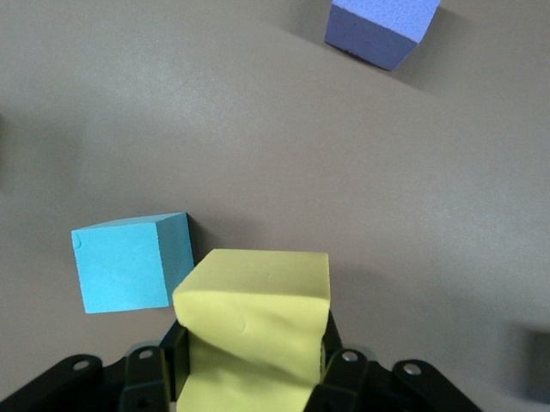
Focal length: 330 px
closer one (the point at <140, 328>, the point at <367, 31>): the point at <367, 31>
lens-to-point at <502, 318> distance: 26.9 centimetres
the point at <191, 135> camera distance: 27.4 centimetres
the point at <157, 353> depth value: 11.5 centimetres
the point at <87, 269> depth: 22.7 centimetres
